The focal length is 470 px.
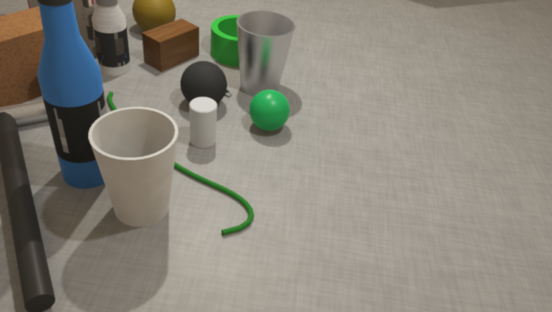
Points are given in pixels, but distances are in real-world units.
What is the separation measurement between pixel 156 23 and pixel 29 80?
0.245m

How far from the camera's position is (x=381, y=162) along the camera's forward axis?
2.114ft

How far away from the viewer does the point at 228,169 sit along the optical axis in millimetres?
601

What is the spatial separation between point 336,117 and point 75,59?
1.267 ft

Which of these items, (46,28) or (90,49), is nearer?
(46,28)

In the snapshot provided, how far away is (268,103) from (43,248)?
1.047 feet

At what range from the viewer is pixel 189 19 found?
91.2 cm

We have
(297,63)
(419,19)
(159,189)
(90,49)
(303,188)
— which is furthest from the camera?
(419,19)

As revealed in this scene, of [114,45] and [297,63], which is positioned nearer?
[114,45]

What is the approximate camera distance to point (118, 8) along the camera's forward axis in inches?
27.10

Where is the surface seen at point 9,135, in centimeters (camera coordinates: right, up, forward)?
(-31.9, 2.5, 56.7)

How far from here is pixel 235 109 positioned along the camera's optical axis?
2.303 ft

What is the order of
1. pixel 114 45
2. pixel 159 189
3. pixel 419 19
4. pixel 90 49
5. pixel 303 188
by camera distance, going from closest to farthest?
1. pixel 159 189
2. pixel 303 188
3. pixel 114 45
4. pixel 90 49
5. pixel 419 19

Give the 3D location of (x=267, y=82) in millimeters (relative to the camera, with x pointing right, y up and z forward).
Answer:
(-13, 110, 713)

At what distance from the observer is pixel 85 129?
19.63 inches

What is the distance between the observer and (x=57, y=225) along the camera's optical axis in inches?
19.87

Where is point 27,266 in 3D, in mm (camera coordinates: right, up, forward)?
(-229, -101, 435)

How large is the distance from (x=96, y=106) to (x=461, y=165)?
1.570 feet

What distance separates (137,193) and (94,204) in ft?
0.296

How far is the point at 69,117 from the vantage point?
1.585 ft

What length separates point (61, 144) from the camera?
509 millimetres

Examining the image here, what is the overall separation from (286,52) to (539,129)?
1.383ft

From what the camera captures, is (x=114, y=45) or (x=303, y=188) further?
(x=114, y=45)
